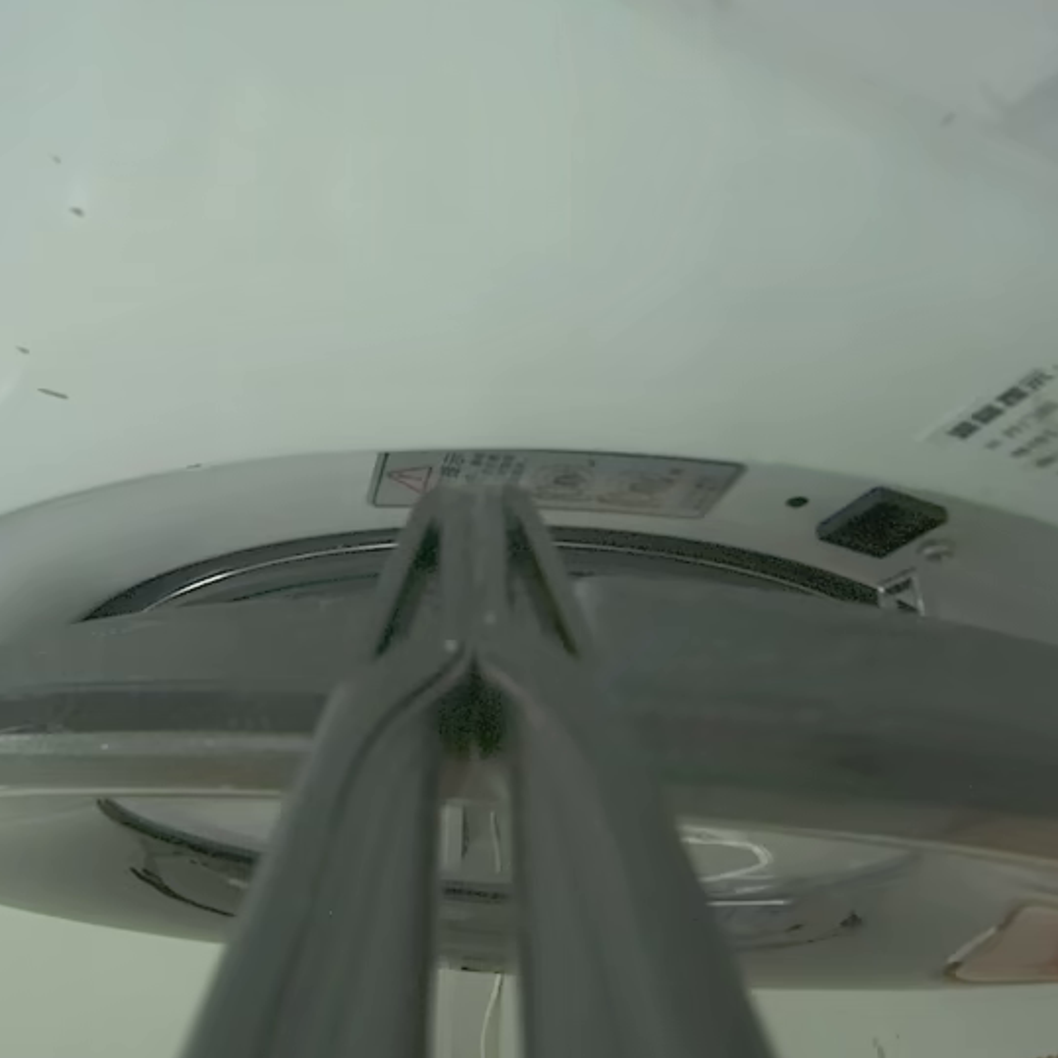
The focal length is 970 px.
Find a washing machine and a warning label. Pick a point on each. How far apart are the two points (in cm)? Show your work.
Washing machine: at (116, 165), depth ≈ 14.7 cm
Warning label: at (578, 479), depth ≈ 19.8 cm
Difference across the image ≈ 9.0 cm
Depth difference = 19.8 - 14.7 = 5.1 cm
Straight-line distance = sqrt(difference across the image^2 + depth difference^2) = sqrt(9.0^2 + 5.1^2) = 10.3 cm
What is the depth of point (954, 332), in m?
0.170
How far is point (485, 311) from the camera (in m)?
0.167
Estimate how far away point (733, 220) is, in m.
0.153
